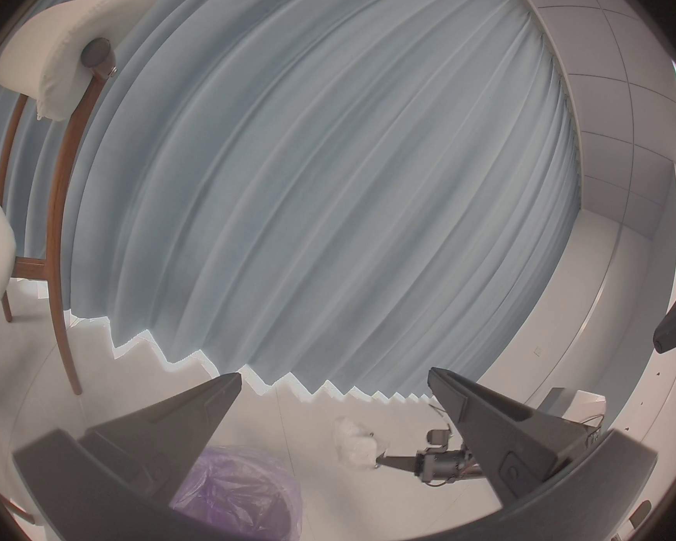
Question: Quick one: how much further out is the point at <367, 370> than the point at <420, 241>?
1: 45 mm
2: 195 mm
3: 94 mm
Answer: 2

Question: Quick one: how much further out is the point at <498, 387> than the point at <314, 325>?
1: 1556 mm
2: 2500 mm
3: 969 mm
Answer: 3

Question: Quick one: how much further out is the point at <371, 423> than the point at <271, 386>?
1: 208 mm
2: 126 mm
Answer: 2

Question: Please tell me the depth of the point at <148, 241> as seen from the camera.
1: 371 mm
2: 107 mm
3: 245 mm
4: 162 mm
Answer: 1

